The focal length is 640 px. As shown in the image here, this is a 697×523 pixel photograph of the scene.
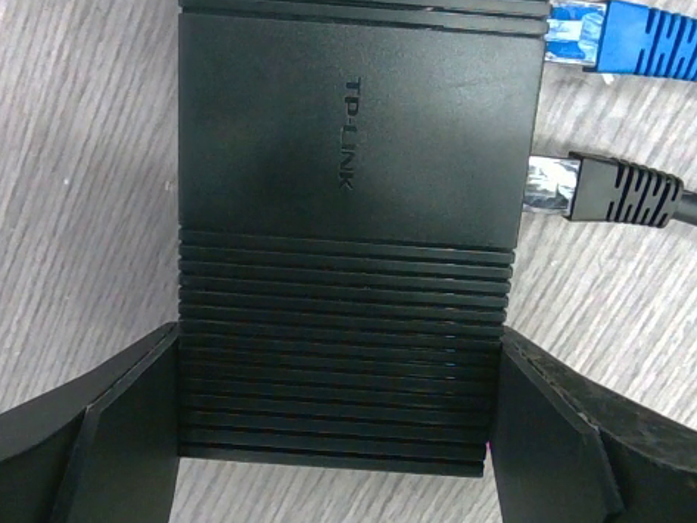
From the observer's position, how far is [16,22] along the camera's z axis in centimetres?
13.4

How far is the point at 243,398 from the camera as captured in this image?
128 mm

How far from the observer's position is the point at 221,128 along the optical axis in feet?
0.374

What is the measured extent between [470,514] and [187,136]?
123 mm

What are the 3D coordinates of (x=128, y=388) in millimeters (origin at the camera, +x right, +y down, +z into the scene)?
(-37, 21, 106)

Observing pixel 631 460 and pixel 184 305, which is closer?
pixel 631 460

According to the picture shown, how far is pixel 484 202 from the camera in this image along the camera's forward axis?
11.7 centimetres

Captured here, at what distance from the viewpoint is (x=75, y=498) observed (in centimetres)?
8.5

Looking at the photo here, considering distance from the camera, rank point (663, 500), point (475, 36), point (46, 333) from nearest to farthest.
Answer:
point (663, 500), point (475, 36), point (46, 333)

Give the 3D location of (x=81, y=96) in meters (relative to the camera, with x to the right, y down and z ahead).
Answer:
(-0.059, -0.036, 0.139)

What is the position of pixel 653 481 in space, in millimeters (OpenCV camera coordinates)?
(32, 23, 67)

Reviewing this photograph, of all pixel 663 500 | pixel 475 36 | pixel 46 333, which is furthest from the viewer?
pixel 46 333

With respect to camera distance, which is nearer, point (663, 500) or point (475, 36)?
point (663, 500)

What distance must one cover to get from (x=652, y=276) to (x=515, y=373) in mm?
55

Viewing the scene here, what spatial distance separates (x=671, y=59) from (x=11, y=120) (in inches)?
5.42

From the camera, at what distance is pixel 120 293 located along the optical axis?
0.152m

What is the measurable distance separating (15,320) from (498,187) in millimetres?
118

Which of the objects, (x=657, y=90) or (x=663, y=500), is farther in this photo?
(x=657, y=90)

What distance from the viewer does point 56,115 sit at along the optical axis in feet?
0.460

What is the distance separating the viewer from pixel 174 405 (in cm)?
13.1

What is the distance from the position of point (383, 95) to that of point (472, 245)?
3.2 centimetres

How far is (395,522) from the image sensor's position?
17.1 cm

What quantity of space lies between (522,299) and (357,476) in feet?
0.207
